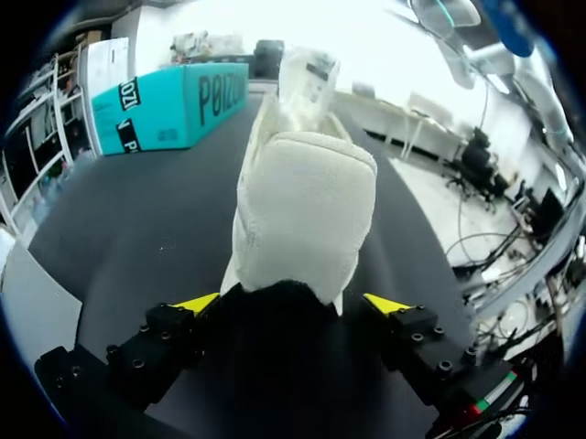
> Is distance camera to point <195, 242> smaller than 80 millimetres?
no
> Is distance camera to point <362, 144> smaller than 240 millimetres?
no
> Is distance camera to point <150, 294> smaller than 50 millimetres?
no
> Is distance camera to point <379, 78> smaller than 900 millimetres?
no
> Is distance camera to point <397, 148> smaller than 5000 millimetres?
yes
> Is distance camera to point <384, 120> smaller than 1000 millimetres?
no
